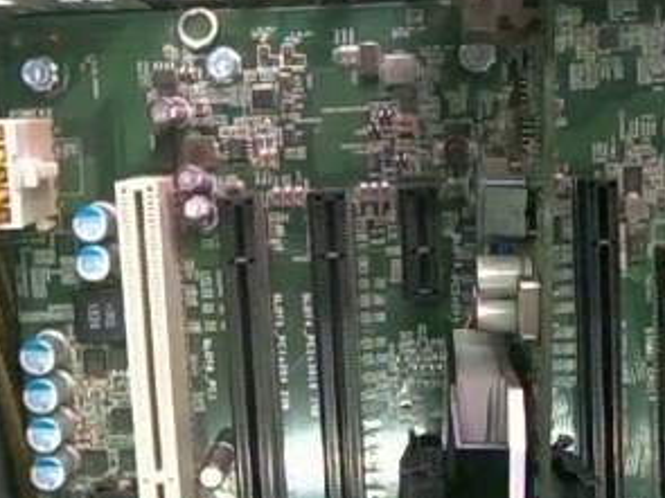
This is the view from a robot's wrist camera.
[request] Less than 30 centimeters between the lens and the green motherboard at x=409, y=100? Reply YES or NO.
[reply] YES
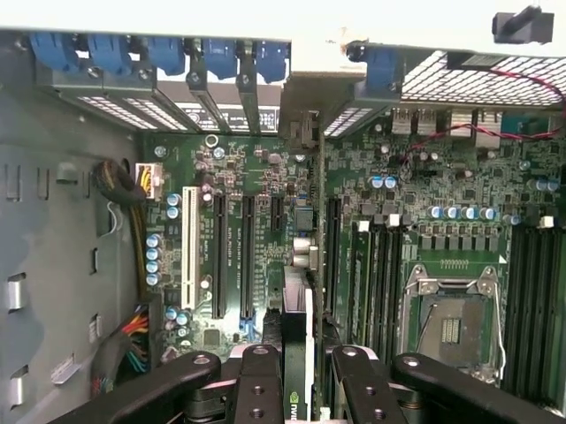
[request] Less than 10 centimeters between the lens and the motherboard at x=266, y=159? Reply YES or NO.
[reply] NO
